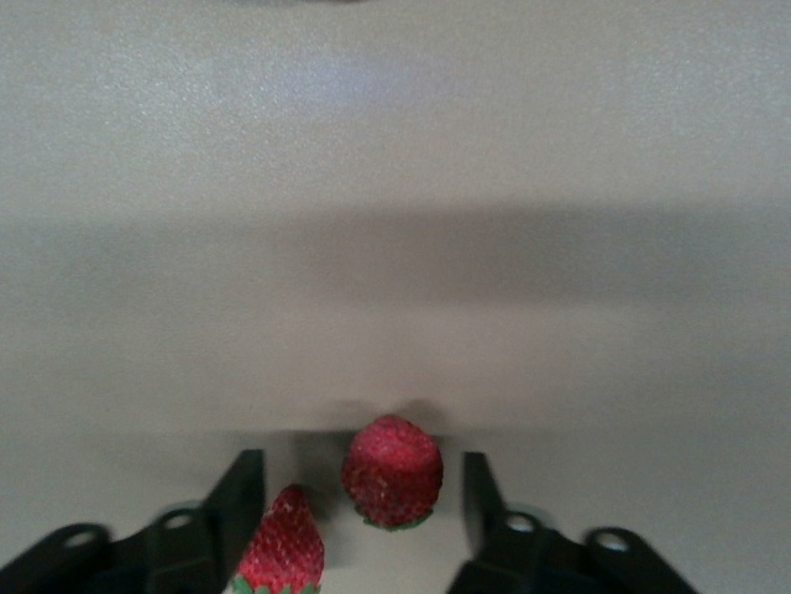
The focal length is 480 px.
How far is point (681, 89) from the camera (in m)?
0.132
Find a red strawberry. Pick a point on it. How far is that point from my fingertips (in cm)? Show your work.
Where the fingertips would meet: at (367, 473), depth ≈ 16.4 cm
Red strawberry: at (391, 475), depth ≈ 13.9 cm
Forward = object depth - fingertip depth = 13.9 - 16.4 = -2.5 cm
Right of the fingertips ≈ 0.9 cm
Down from the fingertips ≈ -0.8 cm
Straight-line distance = √(forward² + right² + down²) = √((-2.5)² + 0.9² + (-0.8)²) = 2.8 cm
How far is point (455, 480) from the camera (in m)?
0.168
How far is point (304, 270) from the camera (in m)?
0.150
